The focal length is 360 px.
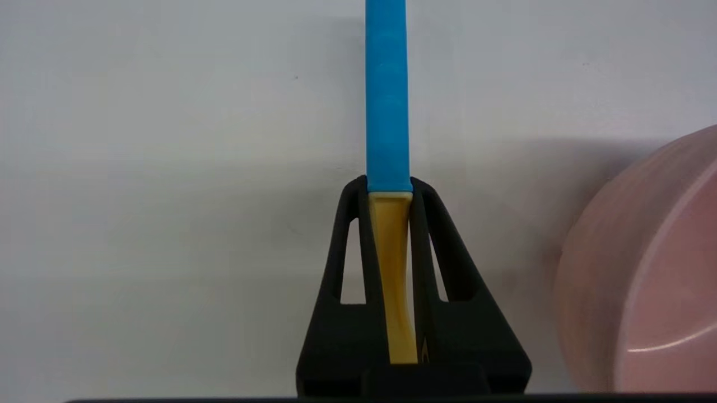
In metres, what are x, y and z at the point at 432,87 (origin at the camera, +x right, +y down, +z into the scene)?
(0.030, -0.053, 0.160)

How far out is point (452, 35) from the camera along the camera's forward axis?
15.8 cm

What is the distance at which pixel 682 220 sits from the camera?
0.167 metres

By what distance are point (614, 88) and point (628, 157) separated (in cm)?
3.3

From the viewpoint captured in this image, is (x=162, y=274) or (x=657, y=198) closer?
(x=657, y=198)

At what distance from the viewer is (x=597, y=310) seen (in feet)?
0.354

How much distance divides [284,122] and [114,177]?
7.6 centimetres

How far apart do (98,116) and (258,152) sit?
0.067 meters

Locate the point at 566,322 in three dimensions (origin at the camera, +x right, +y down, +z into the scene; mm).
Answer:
(74, 42, 131)

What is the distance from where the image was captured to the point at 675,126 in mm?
172

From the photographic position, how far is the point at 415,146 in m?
0.163

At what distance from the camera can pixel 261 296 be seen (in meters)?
0.164

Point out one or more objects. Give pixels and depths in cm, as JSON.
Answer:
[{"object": "spoon", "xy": [387, 129], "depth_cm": 11.5}]

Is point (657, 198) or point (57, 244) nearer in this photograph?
point (657, 198)

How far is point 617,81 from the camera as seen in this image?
16.8 cm

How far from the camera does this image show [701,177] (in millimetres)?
94

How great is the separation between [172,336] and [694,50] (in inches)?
10.89
